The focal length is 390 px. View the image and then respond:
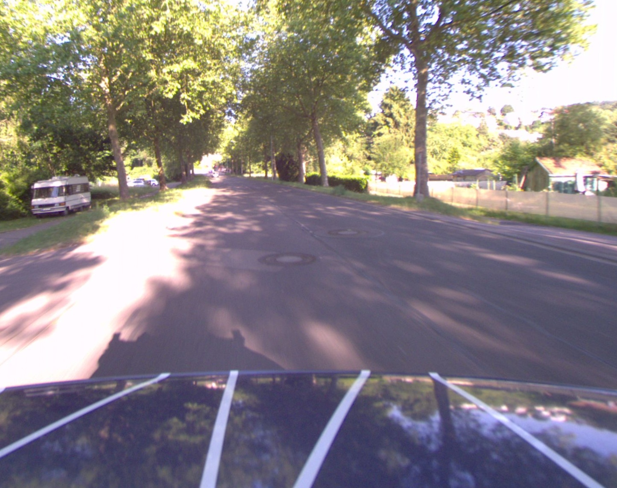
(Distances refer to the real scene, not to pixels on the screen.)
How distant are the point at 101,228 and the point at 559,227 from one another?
18108 millimetres

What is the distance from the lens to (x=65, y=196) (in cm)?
2293

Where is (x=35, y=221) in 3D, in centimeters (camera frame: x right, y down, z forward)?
(-1692, -120, 2148)

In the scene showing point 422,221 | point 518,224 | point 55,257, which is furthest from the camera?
point 518,224

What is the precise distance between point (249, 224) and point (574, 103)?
110 feet

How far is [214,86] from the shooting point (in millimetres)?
21101

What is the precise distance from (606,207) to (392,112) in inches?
2166

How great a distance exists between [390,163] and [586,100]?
20.7 metres

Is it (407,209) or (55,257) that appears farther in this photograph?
(407,209)

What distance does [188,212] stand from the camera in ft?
51.2

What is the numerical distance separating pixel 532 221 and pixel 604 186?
18301 millimetres

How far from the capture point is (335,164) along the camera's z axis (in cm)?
5857

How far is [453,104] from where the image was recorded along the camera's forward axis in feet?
63.5

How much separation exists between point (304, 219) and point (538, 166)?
28.3 meters

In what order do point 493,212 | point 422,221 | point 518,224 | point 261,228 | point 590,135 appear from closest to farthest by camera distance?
point 261,228 → point 422,221 → point 518,224 → point 493,212 → point 590,135

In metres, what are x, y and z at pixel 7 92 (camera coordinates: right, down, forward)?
(-16.15, -7.89, 17.29)

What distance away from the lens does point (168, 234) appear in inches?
416

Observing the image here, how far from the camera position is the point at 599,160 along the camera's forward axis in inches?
1377

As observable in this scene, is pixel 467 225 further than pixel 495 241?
Yes

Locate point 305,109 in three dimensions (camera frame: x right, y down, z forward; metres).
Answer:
(-0.37, -10.25, 28.99)

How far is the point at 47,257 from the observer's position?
8854 millimetres

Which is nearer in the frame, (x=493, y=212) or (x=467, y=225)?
(x=467, y=225)

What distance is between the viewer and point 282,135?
49156mm
